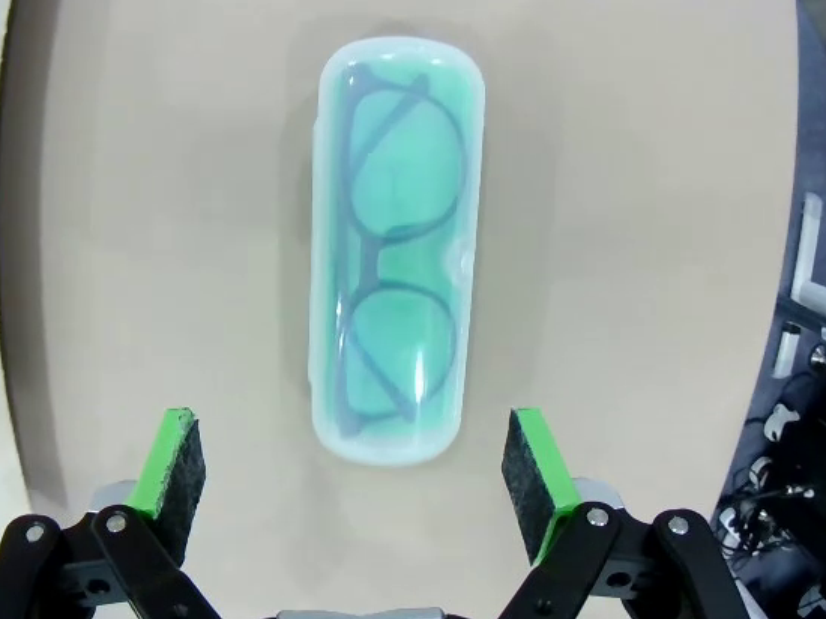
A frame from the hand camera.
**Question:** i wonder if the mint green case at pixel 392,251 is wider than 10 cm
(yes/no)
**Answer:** no

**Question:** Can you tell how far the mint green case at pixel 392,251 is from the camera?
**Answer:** approx. 0.199 m

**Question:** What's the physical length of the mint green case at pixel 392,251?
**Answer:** approx. 0.175 m

